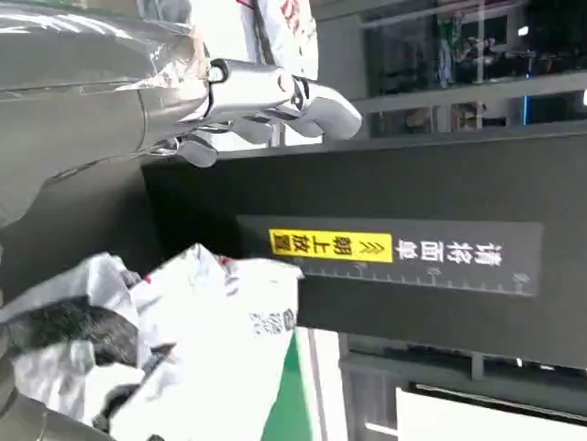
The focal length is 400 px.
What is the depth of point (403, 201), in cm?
24.1
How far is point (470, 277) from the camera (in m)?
0.238
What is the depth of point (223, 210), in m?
0.309
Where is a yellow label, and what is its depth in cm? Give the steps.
Location: (366, 247)
Opposite edges: (271, 242), (392, 248)
Apparent size = √((392 − 271)² + (248 − 242)²) = 121 px
Real size ≈ 8.6 cm
Distance from the camera = focal length × real size / apparent size = 400 × 8.6 / 121 = 28.4 cm
